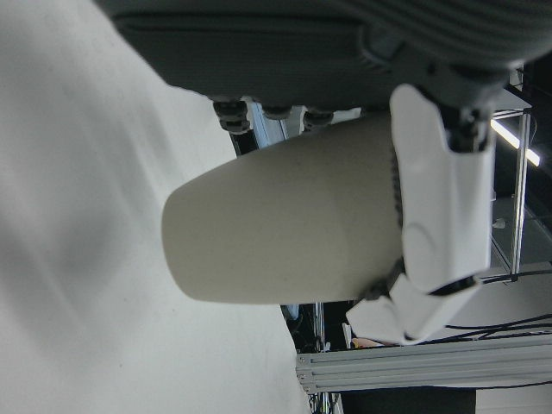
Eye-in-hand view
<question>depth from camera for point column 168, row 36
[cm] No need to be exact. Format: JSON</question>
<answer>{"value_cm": 8}</answer>
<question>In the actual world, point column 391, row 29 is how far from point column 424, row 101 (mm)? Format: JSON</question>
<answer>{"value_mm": 16}</answer>
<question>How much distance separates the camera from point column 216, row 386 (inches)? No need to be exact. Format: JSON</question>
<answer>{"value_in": 14}</answer>
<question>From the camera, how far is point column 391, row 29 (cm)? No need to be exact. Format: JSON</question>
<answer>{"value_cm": 7}</answer>
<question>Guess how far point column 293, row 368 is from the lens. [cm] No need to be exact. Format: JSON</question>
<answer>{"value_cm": 64}</answer>
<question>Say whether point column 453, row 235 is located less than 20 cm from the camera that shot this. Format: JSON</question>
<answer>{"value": true}</answer>
